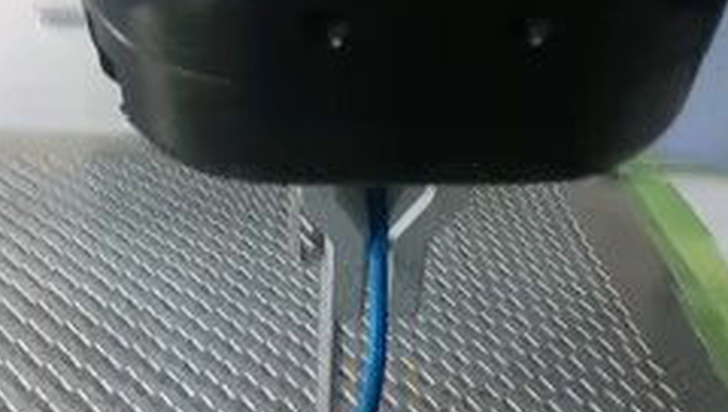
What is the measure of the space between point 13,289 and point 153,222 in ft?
0.380

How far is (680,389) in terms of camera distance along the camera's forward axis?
0.475 meters

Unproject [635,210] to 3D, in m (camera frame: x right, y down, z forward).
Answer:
(0.194, 0.004, 0.678)

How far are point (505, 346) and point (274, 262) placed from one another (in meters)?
0.156

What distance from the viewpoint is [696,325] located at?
534 mm

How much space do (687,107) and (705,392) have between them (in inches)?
19.65

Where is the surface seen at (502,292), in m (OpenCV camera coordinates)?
(0.082, 0.052, 0.555)

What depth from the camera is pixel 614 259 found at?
1.983 feet

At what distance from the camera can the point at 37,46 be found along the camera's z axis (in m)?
1.175

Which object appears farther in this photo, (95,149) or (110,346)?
(95,149)

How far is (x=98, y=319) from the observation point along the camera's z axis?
1.628ft

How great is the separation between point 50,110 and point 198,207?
65.9 centimetres

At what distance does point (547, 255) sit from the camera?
0.601 m

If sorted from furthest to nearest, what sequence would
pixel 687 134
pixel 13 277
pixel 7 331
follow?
pixel 687 134, pixel 13 277, pixel 7 331

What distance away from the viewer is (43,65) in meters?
1.185

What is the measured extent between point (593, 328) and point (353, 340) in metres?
0.137

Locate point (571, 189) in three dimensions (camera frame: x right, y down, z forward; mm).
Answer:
(155, -12, 704)

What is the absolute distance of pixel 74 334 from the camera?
482 mm

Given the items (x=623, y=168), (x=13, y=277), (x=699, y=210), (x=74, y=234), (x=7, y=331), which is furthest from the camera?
(x=623, y=168)

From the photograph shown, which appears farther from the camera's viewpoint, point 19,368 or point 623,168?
point 623,168

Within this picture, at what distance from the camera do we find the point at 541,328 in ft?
1.706

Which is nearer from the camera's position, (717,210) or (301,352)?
(301,352)

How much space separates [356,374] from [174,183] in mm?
267
